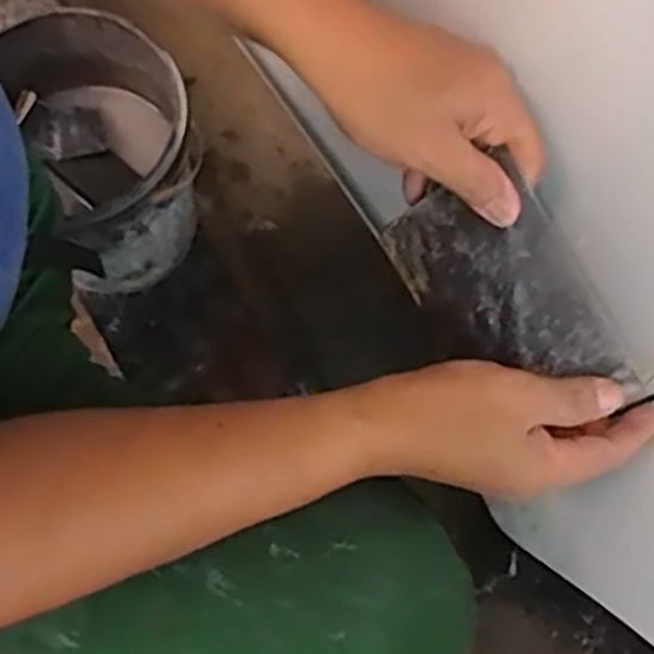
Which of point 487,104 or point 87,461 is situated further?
point 487,104

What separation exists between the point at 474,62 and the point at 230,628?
0.949ft

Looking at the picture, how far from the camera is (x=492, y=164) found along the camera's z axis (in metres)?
0.421

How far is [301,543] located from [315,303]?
107.7 centimetres

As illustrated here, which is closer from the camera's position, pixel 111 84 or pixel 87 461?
pixel 87 461

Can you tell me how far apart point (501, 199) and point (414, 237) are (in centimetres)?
6.8

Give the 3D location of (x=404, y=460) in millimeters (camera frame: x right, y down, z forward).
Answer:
(37, 64, 411)

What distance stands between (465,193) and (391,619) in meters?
0.211

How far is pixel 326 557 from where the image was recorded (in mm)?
419

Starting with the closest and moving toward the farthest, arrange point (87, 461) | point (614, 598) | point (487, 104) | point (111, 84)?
point (87, 461) < point (487, 104) < point (614, 598) < point (111, 84)

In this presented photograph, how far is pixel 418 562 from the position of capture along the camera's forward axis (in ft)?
1.417

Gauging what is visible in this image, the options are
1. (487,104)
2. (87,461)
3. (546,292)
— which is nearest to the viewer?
(87,461)

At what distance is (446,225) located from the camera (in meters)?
0.467

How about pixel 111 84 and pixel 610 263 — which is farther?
pixel 111 84

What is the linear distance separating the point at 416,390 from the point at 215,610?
145mm

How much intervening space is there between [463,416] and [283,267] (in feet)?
3.626

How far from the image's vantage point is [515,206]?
16.86 inches

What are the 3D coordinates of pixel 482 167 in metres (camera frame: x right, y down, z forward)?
(0.074, -0.076, 0.419)

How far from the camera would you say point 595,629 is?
75.4 cm

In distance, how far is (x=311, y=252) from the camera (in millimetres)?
1510

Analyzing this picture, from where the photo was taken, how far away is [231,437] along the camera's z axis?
387mm

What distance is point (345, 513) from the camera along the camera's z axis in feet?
1.407

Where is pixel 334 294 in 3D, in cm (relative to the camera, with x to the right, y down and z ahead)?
(1.3, -5.5, 149.2)
